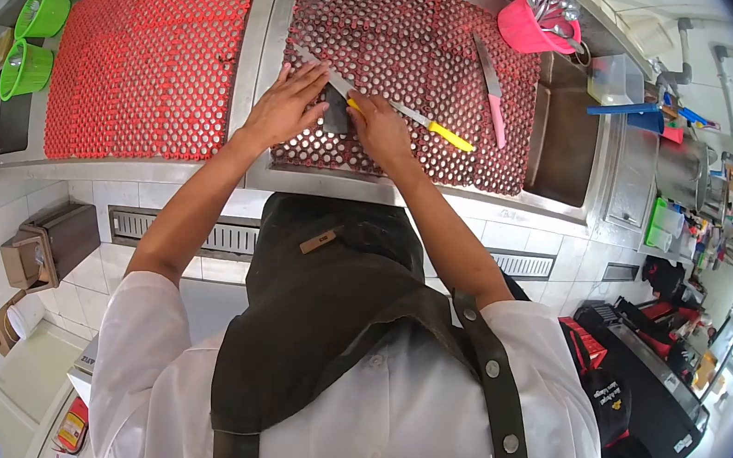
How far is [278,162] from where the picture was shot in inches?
19.87

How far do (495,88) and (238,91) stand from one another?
0.522 meters

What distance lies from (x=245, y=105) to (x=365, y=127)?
0.226 m

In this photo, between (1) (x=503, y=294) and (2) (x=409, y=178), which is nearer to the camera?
(1) (x=503, y=294)

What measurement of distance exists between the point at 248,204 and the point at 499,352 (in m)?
1.373

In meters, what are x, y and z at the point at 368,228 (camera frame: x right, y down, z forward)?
(0.003, -0.001, 0.525)

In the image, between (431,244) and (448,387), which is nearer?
(448,387)

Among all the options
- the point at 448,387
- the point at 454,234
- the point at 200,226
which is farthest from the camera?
the point at 454,234

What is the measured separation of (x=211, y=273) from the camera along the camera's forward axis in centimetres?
137.1

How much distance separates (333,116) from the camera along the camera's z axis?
0.479m

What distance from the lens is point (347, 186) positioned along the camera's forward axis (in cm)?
54.8

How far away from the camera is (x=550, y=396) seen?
6.06 inches

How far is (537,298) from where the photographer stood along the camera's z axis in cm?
190.2

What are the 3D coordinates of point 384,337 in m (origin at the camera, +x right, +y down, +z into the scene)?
(0.015, 0.088, 0.222)

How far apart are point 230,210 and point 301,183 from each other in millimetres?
983

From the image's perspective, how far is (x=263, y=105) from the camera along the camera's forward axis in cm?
40.0

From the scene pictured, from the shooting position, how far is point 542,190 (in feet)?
2.799

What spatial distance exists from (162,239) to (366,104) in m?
0.352

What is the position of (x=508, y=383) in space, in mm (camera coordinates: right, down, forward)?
(109, 115, 172)

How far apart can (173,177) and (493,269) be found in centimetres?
60.0

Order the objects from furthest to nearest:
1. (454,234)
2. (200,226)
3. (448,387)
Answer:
(454,234), (200,226), (448,387)

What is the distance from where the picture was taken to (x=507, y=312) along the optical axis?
0.313 metres
